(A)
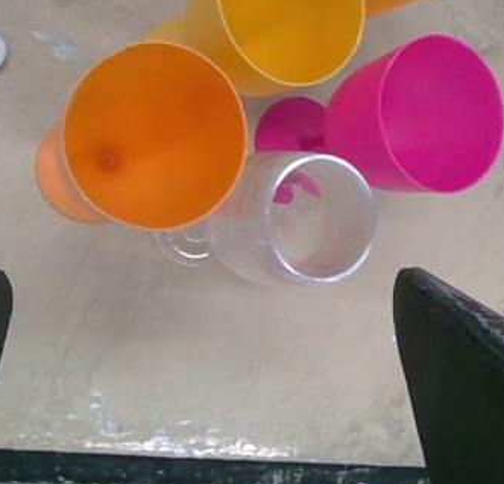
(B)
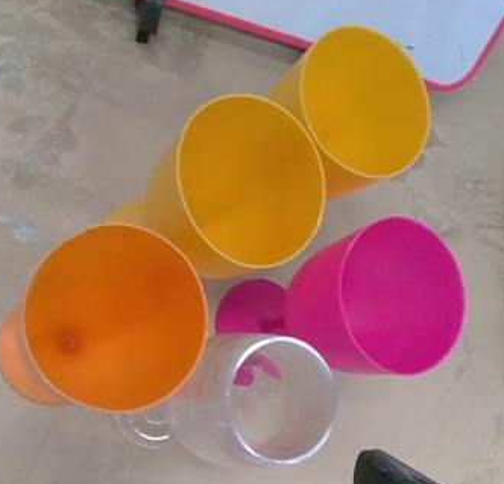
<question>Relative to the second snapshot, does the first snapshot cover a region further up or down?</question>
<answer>down</answer>
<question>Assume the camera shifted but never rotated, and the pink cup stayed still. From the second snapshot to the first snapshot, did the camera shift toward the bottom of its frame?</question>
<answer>yes</answer>
